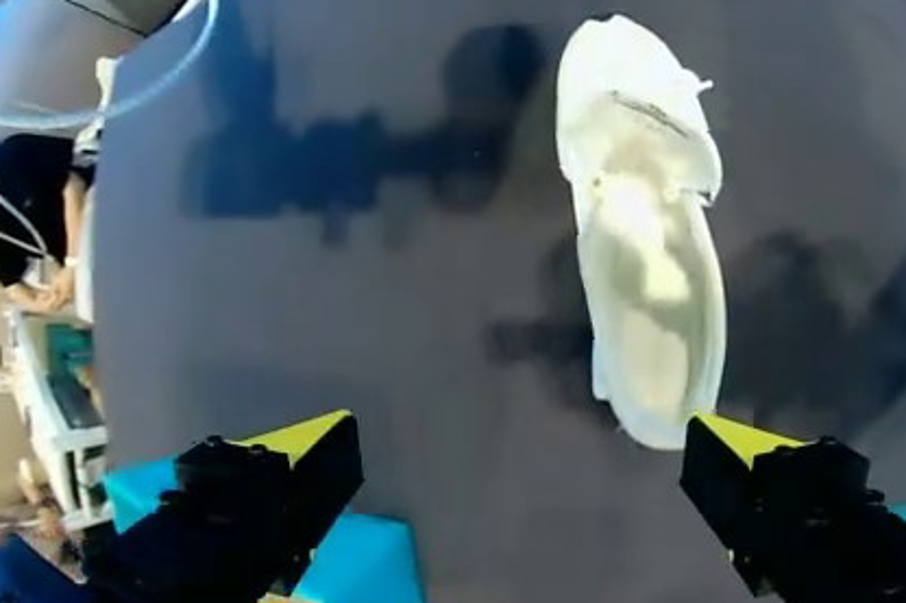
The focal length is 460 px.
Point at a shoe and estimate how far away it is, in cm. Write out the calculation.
Location: (660, 190)
Endpoints: (577, 242), (706, 223)
Apparent span = sqrt((706 - 577)^2 + (242 - 223)^2) = 130 px
Real span: about 6.9 cm
Depth = focal length * real span / apparent span = 460 * 6.9 / 130 = 24.4 cm
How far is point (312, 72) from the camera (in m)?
0.420
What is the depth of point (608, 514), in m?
0.320
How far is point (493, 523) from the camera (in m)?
0.343
